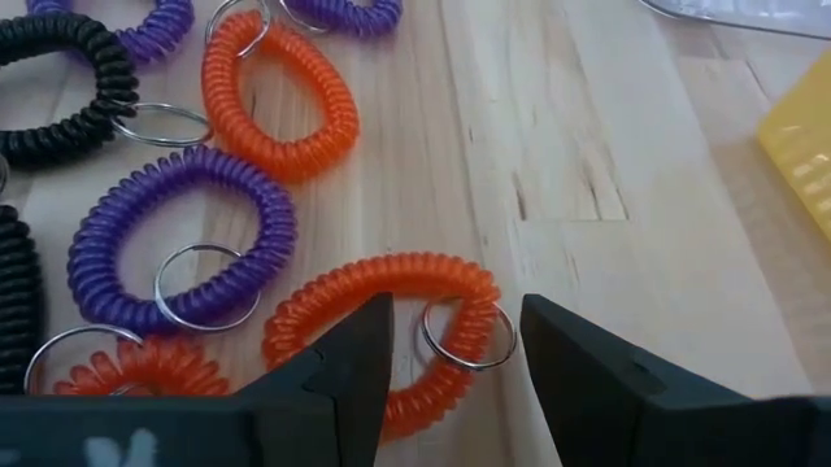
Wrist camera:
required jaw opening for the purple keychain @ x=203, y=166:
4.7 centimeters
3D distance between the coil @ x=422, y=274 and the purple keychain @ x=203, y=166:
6.7 centimeters
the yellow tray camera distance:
14.6 centimeters
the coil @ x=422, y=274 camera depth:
11.2 centimeters
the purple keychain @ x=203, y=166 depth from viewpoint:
11.5 centimeters
